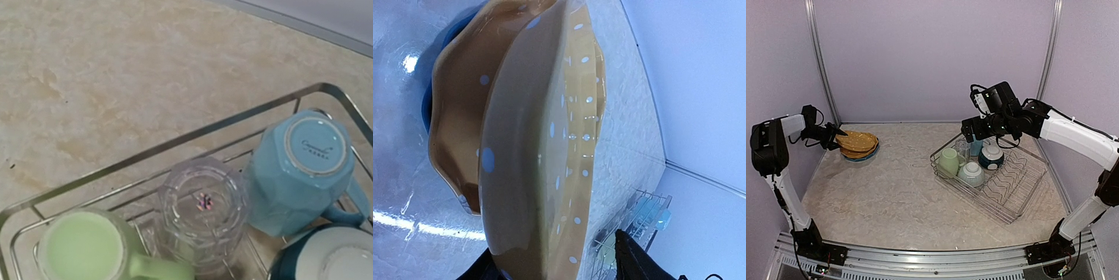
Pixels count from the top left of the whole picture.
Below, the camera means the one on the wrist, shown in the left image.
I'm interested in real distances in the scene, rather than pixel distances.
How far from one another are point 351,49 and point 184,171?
34.9 cm

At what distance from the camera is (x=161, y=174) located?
0.390m

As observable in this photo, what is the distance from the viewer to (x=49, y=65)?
450 mm

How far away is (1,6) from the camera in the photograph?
19.60 inches

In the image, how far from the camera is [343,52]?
0.474 meters

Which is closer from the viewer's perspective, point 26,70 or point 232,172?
point 232,172

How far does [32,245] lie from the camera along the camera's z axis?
13.79 inches

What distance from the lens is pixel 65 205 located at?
1.216ft

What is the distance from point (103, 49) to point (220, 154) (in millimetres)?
202

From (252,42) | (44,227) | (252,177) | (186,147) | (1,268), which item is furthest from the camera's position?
(252,42)

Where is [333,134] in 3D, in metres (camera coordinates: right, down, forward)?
(0.105, -0.004, 0.258)

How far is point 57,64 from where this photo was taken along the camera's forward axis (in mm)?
450

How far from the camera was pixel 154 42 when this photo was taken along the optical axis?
469 millimetres

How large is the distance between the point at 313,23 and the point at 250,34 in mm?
108

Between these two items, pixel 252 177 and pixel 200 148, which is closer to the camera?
pixel 252 177

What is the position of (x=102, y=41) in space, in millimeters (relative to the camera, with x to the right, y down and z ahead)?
(-108, -127, 468)

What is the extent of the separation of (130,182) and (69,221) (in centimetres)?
15.2
